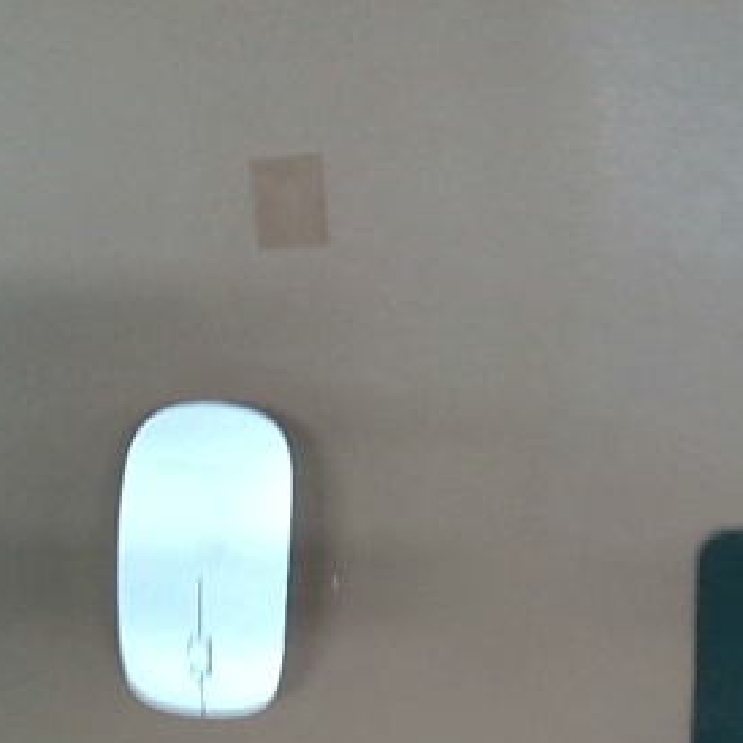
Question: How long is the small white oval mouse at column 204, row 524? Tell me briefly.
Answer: Probably 11.5cm.

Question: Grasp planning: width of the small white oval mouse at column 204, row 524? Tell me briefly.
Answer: Looks like 6.1cm.

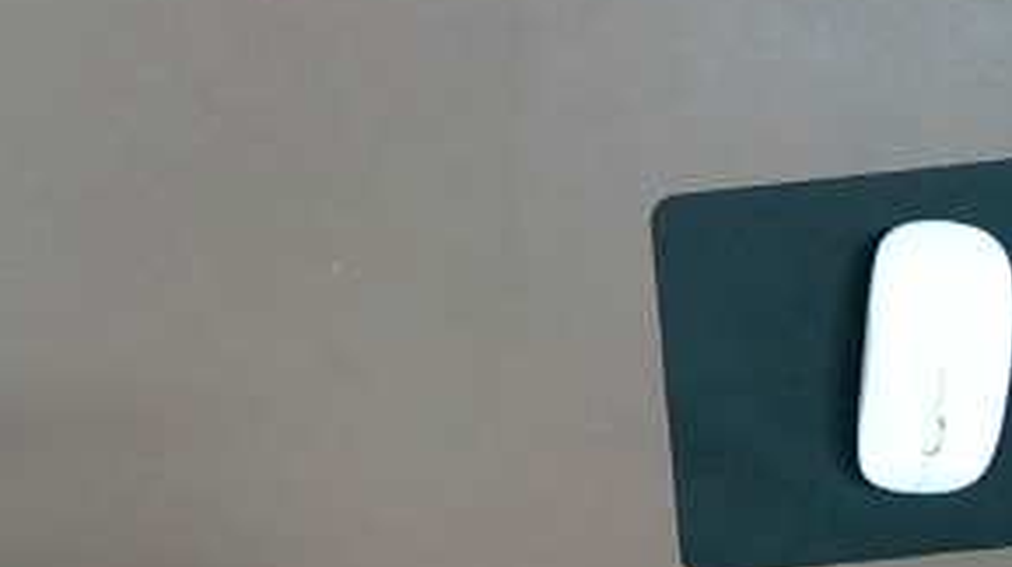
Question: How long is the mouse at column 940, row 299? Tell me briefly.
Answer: Probably 11.1cm.

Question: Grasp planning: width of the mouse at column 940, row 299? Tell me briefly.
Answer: Looks like 5.8cm.

